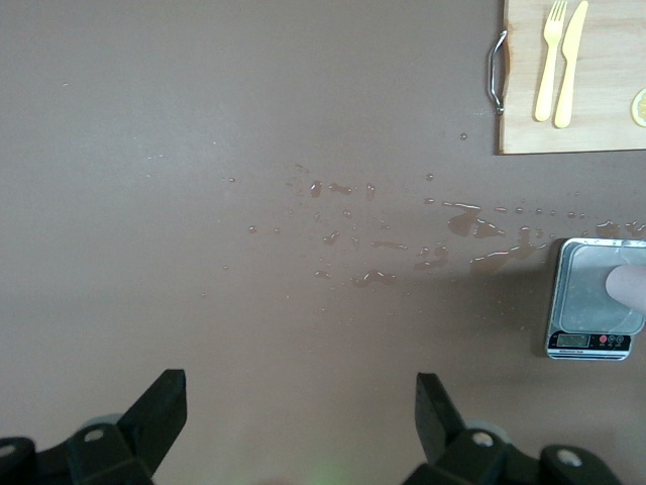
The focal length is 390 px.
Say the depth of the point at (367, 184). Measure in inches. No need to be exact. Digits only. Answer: 23
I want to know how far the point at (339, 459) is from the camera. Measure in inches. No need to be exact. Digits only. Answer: 27
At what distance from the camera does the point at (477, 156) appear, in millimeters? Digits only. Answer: 596
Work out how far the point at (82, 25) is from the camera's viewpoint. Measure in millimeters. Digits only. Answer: 537
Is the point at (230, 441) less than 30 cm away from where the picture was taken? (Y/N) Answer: N.
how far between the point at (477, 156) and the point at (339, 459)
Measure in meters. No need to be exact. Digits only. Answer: 0.56
